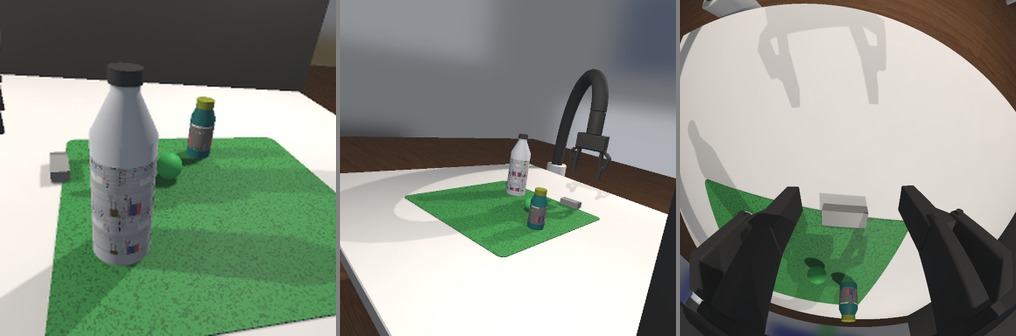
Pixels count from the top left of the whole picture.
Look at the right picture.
depth reading for the ball near (817,275): 22.4 cm.
depth reading for the bottle near (848,301): 22.7 cm.
depth reading for the block near (844,215): 18.8 cm.
depth reading for pixel (703,173): 19.2 cm.
depth reading for pixel (852,187): 19.5 cm.
